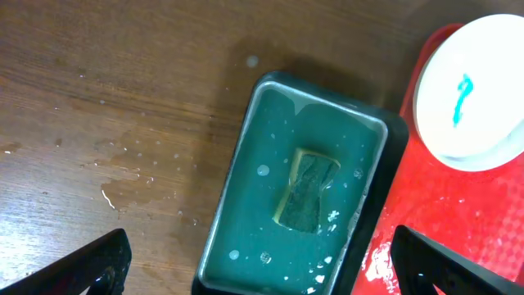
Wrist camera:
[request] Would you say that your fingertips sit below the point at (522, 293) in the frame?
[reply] no
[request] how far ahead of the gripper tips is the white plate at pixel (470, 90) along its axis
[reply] roughly 0.277 m
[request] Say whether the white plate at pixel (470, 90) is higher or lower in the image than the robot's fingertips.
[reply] higher
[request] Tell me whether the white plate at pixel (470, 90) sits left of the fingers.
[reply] no
